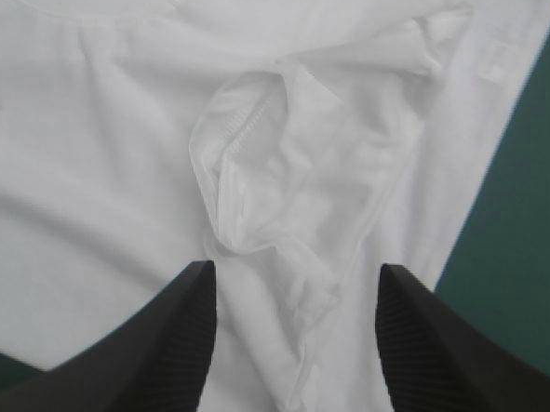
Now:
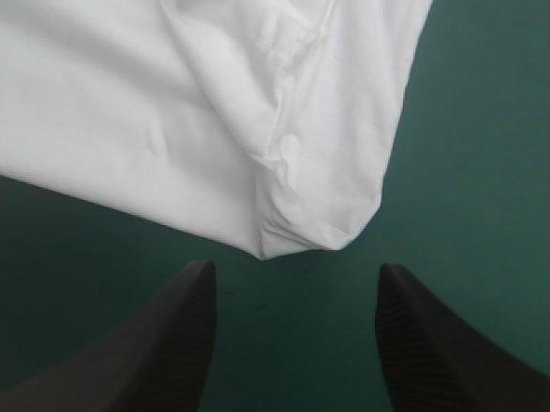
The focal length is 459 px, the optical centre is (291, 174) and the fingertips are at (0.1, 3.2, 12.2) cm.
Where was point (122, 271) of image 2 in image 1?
out of view
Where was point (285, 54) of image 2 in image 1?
[309, 316]
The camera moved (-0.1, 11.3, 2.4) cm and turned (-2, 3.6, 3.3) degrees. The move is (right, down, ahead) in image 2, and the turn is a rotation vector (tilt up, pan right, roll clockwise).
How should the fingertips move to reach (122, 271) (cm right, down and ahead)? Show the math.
In image 1: out of view, so can't triangulate
Depth by eye: about 24.4 cm
Right of the camera = (x - centre x) * depth / focal length = (122 - 291) * 24.4 / 459 = -9.0 cm
Down from the camera = (y - centre y) * depth / focal length = (271 - 174) * 24.4 / 459 = 5.2 cm
From the fingertips = (right, down, depth) - fingertips = (-9.0, 5.2, 24.4) - (0.1, 3.2, 12.2) = (-9.1, 2.0, 12.2) cm
Is that point where the fingertips would close? no
